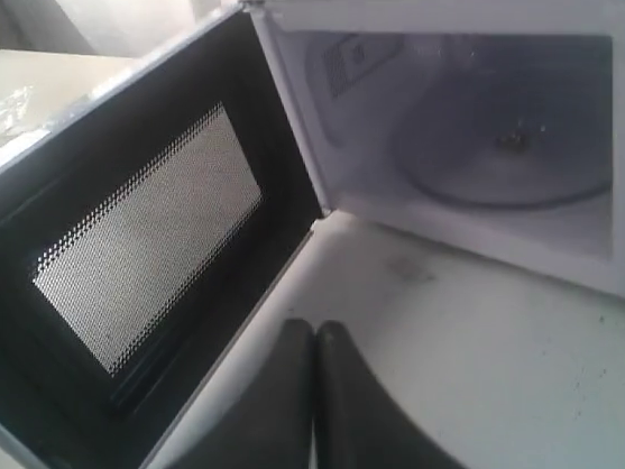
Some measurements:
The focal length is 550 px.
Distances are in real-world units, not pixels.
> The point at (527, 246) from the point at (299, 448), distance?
37.0 centimeters.
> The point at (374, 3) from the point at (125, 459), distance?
35.1 centimeters.
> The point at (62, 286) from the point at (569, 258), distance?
33.5 centimeters.
